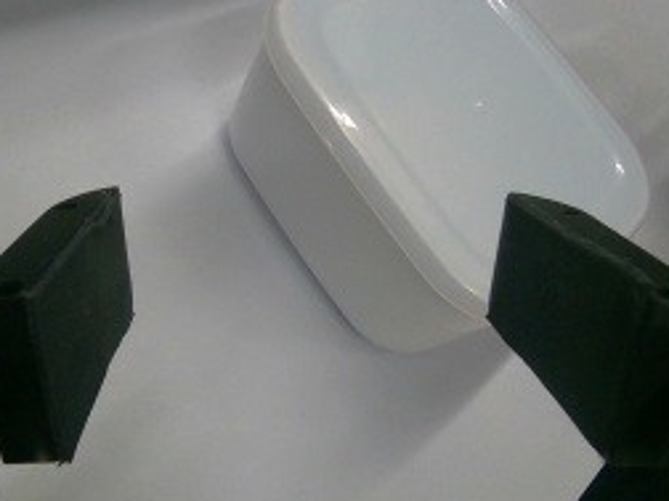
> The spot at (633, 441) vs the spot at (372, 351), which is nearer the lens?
The spot at (633, 441), by the look of it.
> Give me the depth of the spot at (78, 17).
About 8.2 inches.
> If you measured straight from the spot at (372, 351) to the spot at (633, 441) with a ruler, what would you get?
5.2 inches
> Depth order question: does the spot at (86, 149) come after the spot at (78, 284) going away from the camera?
yes
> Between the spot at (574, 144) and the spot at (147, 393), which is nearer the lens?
The spot at (147, 393) is closer to the camera.
